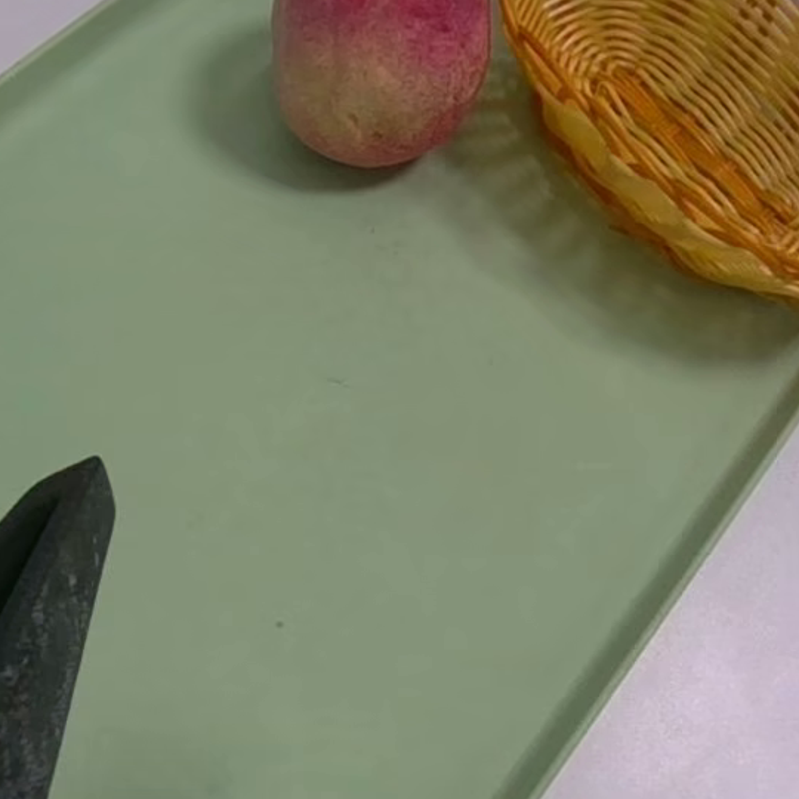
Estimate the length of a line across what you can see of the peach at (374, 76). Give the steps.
Actual size ≈ 6.4 cm
Opposite edges: (274, 76), (483, 76)
Size in the image = 483 − 274 = 209 px
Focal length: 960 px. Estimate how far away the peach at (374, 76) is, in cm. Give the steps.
Distance from the camera = focal length × actual size / size in the image = 960 × 6.4 / 209 = 29.4 cm
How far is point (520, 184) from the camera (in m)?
0.337
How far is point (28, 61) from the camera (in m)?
0.309
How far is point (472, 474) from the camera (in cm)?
30.0
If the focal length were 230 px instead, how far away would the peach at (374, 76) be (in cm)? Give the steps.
Distance from the camera = focal length × actual size / size in the image = 230 × 6.4 / 209 = 7.0 cm
